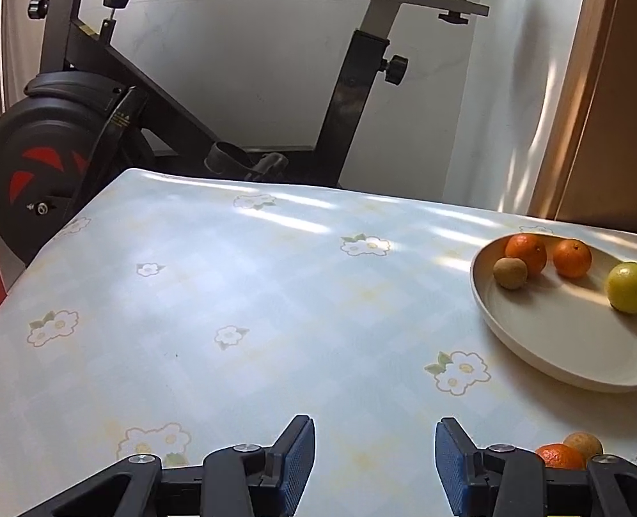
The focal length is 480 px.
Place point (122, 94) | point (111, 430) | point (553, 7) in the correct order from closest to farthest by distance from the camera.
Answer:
point (111, 430), point (553, 7), point (122, 94)

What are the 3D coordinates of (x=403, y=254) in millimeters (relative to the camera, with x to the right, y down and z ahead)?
(78, -5, 433)

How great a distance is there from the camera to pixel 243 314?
35.5 centimetres

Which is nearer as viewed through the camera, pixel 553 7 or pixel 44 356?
pixel 44 356

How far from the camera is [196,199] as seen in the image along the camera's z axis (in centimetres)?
51.0

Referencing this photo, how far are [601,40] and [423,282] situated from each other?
1.167ft

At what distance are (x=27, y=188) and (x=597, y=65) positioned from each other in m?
1.058

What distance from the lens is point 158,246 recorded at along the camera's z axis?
1.405 ft

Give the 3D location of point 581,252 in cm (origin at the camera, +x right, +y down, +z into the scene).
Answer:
(24.0, -1.0, 39.4)

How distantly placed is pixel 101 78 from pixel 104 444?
2.521ft

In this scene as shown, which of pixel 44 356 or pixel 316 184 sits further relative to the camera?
pixel 316 184

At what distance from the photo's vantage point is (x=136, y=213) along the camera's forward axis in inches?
18.96

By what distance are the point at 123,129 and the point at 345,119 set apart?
40.7 centimetres

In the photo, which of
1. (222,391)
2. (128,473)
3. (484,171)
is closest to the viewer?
(128,473)

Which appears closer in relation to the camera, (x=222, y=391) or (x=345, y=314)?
(x=222, y=391)

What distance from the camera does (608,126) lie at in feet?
1.588

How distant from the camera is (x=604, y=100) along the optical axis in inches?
18.41

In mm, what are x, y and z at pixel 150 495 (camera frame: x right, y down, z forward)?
(-34, 44, 80)

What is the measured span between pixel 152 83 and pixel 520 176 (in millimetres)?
670

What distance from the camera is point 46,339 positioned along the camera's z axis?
0.322 m

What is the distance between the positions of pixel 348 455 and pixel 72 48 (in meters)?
0.879

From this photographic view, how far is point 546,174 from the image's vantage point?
0.574m

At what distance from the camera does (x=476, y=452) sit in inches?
4.12
